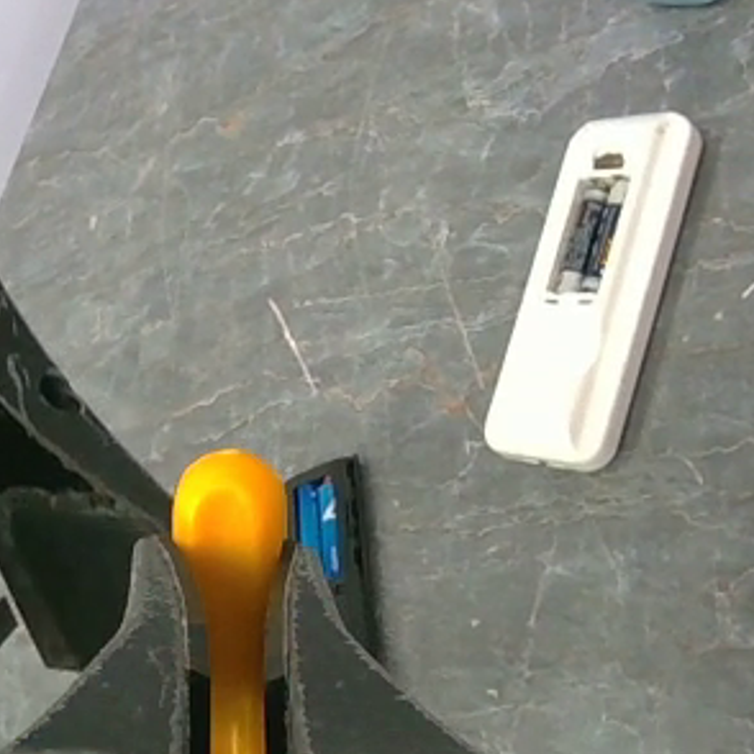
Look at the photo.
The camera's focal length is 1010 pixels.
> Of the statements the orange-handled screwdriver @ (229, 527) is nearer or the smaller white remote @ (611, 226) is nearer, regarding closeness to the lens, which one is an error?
The smaller white remote is nearer
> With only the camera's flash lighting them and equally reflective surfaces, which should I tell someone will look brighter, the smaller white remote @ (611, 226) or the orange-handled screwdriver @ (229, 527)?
The orange-handled screwdriver
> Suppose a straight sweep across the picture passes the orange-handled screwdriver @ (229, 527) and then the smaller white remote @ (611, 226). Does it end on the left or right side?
Right
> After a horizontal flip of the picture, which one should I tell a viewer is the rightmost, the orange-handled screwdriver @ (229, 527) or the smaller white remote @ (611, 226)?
The orange-handled screwdriver
